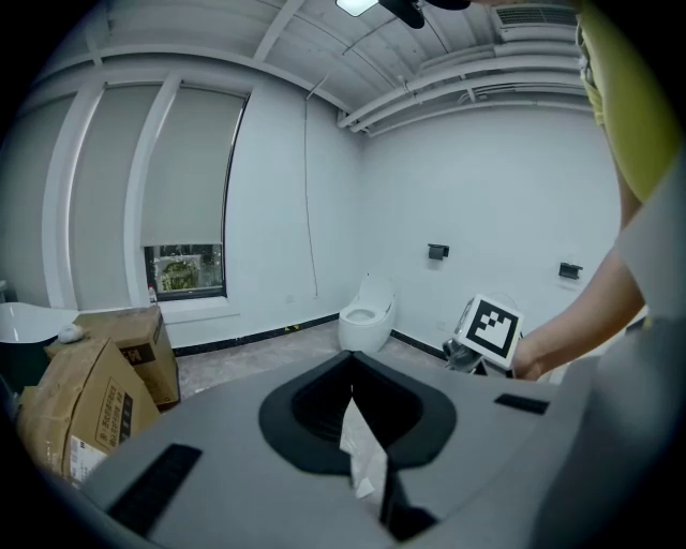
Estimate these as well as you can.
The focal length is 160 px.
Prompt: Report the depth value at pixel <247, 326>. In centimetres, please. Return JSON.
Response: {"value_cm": 135.9}

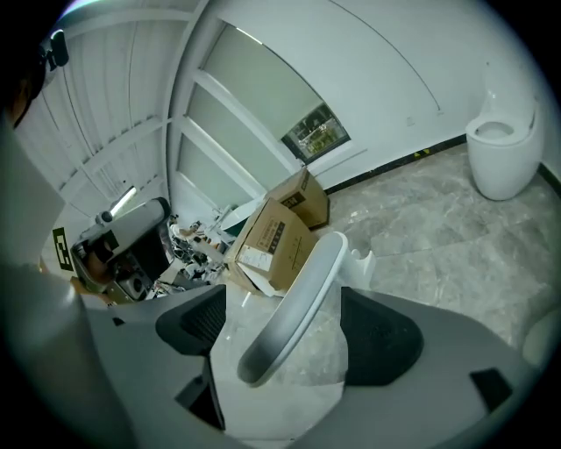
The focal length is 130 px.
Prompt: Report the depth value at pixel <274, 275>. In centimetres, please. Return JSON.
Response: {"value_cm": 71.7}

